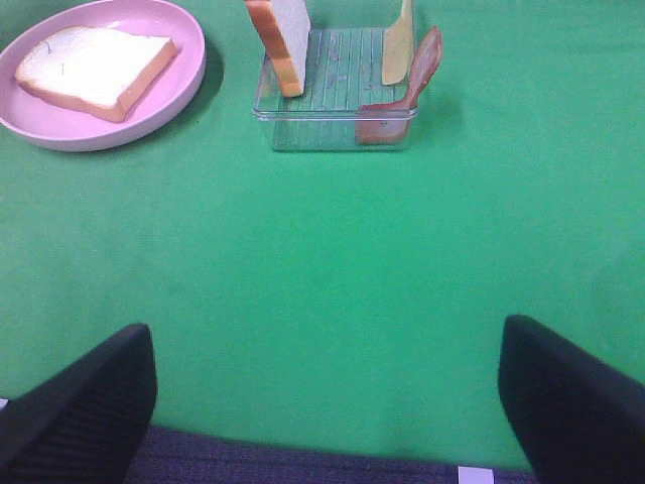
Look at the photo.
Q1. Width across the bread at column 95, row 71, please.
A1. 13.3 centimetres

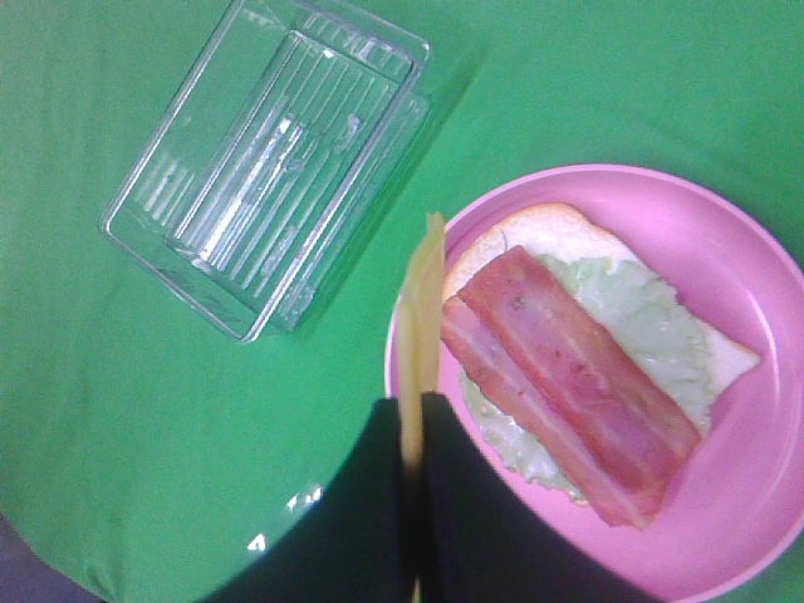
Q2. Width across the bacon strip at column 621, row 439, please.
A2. 5.9 centimetres

